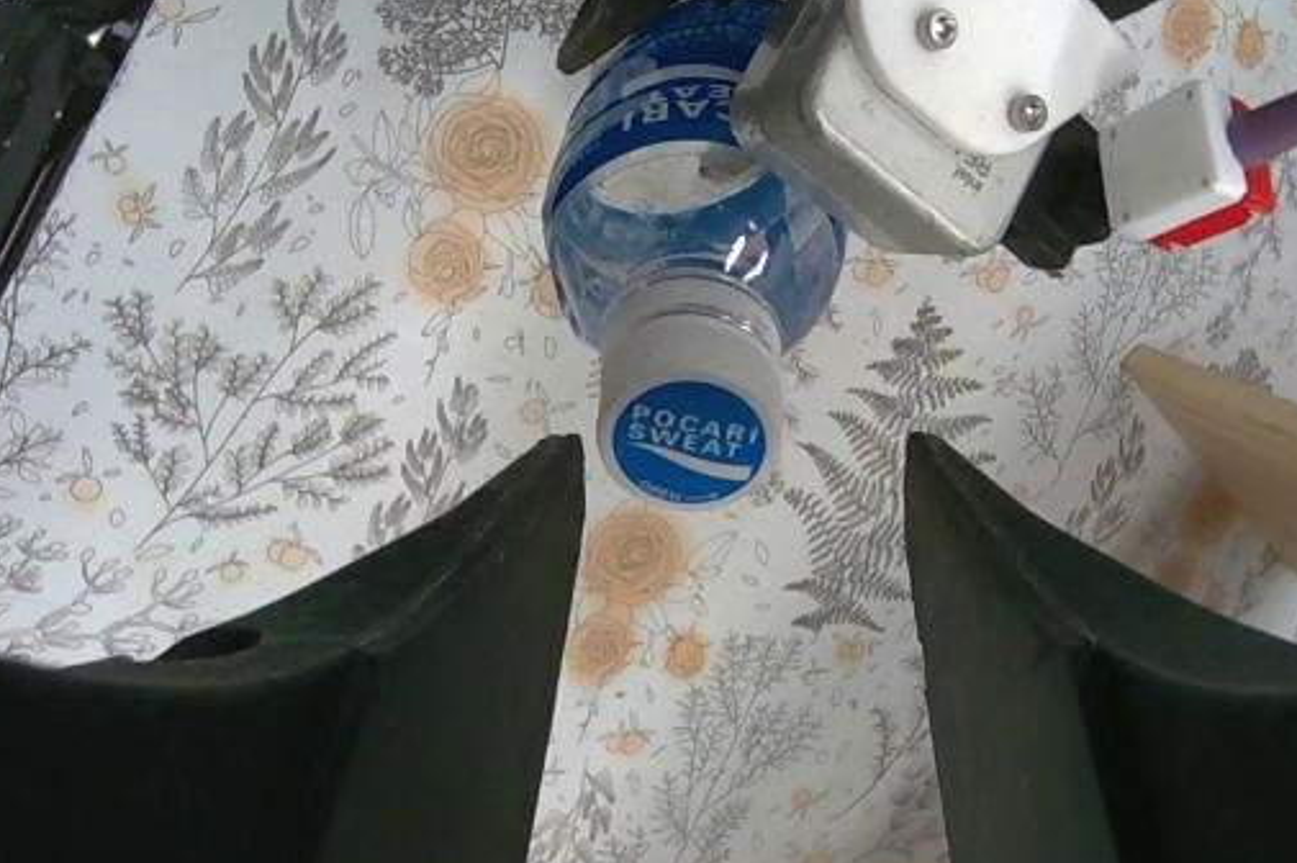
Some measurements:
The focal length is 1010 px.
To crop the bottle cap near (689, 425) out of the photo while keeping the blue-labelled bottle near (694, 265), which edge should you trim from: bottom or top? bottom
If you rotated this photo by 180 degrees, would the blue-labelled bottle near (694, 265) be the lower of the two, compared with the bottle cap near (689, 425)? yes
